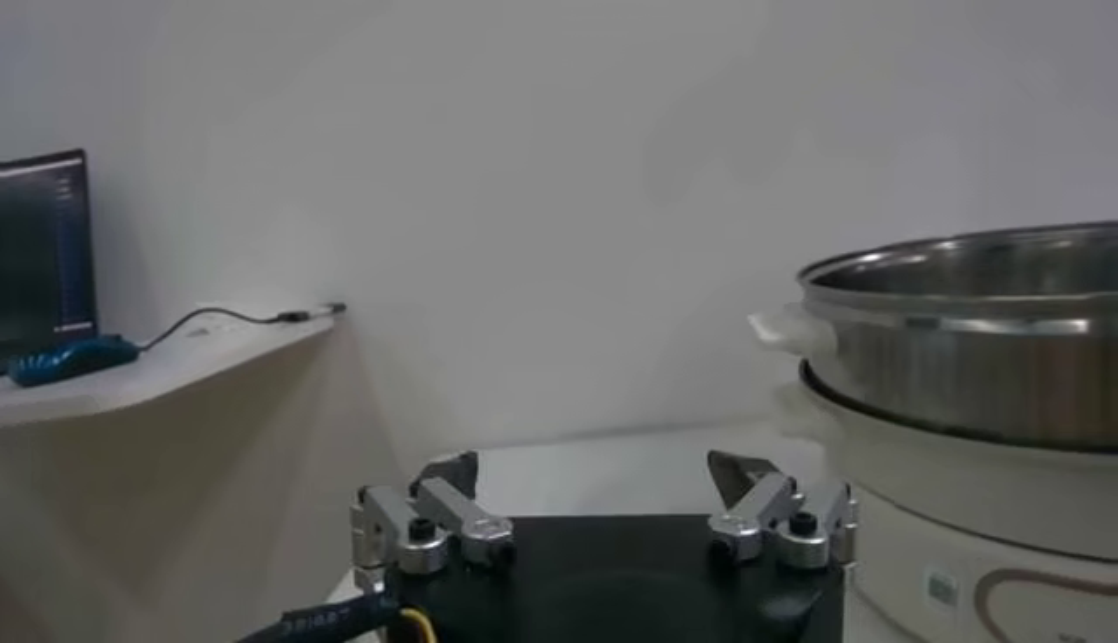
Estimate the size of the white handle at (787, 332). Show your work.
Physical span ≈ 4.3 cm
Opposite edges: (759, 339), (829, 324)
Span in the image = √((829 - 759)² + (339 - 324)²) = 72 px
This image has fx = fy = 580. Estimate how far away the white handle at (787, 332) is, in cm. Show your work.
Depth = focal length × physical span / span in the image = 580 × 4.3 / 72 = 34.6 cm
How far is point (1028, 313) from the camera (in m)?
0.259
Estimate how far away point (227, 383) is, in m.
0.796
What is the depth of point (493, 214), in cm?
71.9
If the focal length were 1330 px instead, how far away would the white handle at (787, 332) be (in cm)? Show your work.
Depth = focal length × physical span / span in the image = 1330 × 4.3 / 72 = 79.4 cm
